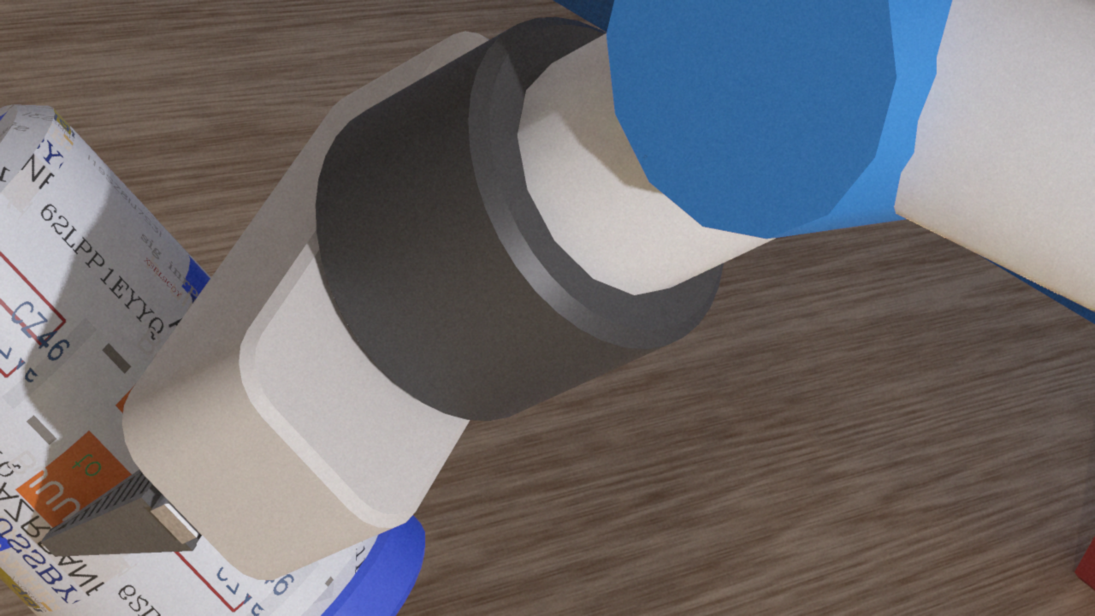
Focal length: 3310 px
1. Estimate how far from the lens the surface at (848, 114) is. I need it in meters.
0.59 meters.
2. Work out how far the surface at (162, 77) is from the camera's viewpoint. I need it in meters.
The depth is 3.09 meters.
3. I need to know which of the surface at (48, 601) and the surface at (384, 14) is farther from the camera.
It's the surface at (384, 14).
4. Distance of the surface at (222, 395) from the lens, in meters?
It's roughly 0.67 meters from the lens.
